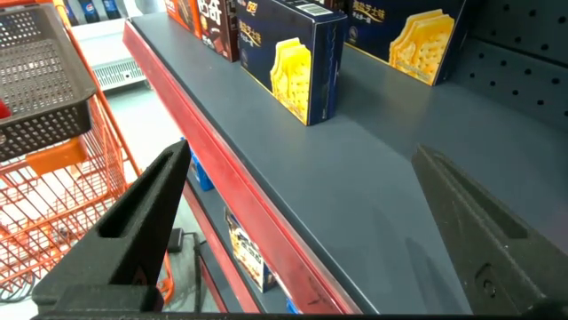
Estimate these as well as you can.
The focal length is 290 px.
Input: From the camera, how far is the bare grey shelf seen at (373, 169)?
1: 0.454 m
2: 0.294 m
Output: 2
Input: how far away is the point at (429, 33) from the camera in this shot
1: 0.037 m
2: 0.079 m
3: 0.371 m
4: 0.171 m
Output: 3
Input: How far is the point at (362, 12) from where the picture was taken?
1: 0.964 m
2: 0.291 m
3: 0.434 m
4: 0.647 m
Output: 3
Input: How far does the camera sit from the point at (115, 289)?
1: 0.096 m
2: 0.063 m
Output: 2
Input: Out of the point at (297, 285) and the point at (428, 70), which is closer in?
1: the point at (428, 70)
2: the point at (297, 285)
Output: 2
